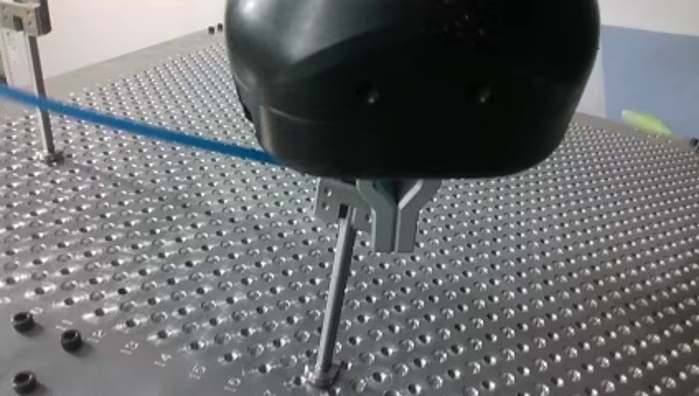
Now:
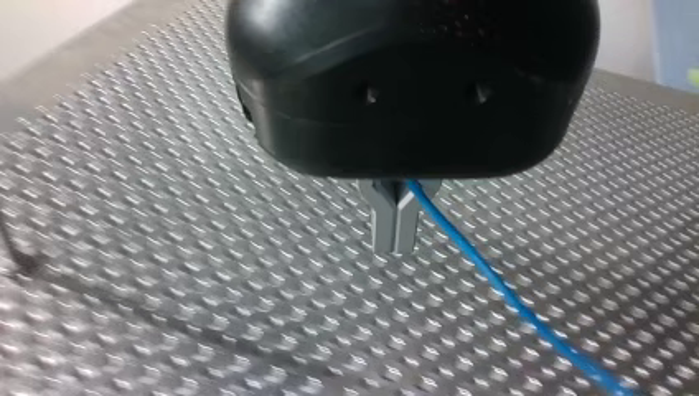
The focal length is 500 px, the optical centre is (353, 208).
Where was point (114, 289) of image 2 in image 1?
[116, 176]
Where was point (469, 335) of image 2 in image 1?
hidden
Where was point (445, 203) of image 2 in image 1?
hidden
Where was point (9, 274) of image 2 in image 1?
[45, 161]
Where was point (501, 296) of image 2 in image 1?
hidden
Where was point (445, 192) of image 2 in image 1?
hidden
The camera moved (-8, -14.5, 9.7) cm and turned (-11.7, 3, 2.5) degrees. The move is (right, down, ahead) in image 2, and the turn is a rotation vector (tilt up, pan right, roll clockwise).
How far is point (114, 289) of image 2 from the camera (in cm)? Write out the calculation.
Same point in image 1: (116, 176)
Lens distortion: small
Corrected for the turn = (116, 176) rotated by (11.7, -3, -2.5) degrees = (71, 80)
Shift in y = 80 - 289 = -209 px
Pixels from centre = 80 - 208 = -128 px
Depth = (focal length * move down - pixels from centre * move ahead) / shift = (500 * (-14.5) - (-128) * 9.7) / (-209) = (-7250 - (-1241.6)) / (-209) = -6008.4 / (-209) = 28.7 cm
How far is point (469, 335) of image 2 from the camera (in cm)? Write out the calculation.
Same point in image 1: hidden, so can't triangulate
Depth by eye: about 31.0 cm
